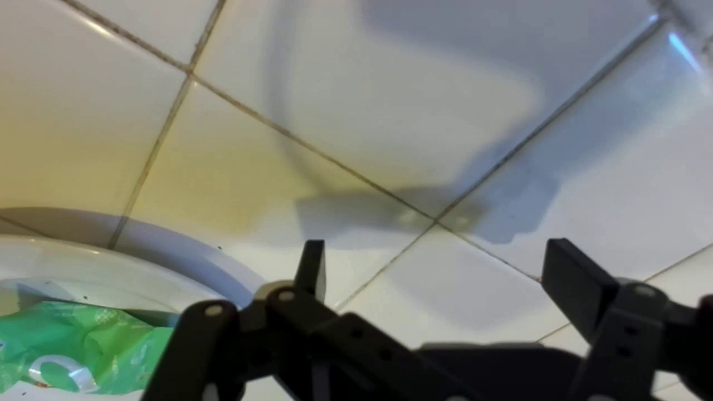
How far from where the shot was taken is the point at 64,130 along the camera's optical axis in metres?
0.149

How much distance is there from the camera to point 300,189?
0.165 m

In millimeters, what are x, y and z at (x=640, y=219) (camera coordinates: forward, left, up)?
(174, -120, -7)

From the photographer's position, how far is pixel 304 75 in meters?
0.135

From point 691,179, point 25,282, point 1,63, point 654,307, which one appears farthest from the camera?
point 25,282

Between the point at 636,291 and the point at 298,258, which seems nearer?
the point at 636,291

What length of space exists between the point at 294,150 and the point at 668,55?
12.8cm

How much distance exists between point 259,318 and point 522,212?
4.59 inches

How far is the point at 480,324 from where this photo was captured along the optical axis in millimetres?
222

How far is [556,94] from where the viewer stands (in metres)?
0.139

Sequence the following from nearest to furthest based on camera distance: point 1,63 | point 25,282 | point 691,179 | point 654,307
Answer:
point 654,307 < point 1,63 < point 691,179 < point 25,282

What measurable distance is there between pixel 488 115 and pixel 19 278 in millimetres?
205

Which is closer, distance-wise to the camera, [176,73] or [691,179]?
[176,73]

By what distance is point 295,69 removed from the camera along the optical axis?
133 millimetres

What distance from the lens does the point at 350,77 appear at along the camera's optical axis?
5.32 inches

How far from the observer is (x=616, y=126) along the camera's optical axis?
5.77 inches

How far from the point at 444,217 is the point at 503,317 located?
8.1 cm

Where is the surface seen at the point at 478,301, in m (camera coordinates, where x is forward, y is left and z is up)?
(0.209, -0.061, -0.050)

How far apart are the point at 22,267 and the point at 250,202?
0.096m

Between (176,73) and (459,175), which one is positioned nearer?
(176,73)

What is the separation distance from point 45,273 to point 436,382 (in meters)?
0.175

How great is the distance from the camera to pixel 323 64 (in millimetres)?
132

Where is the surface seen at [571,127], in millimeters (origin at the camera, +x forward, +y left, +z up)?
(147, -76, 27)
